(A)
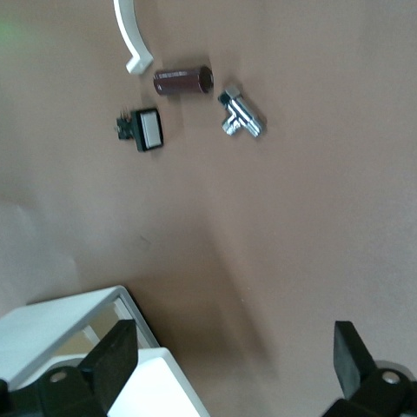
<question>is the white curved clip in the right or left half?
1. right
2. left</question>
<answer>2</answer>
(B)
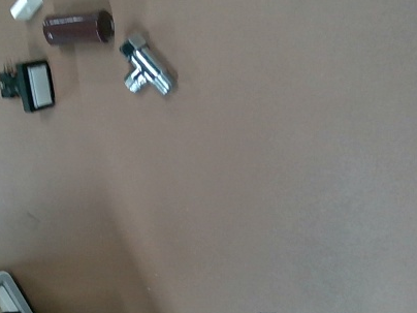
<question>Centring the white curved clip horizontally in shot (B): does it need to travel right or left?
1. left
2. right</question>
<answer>2</answer>
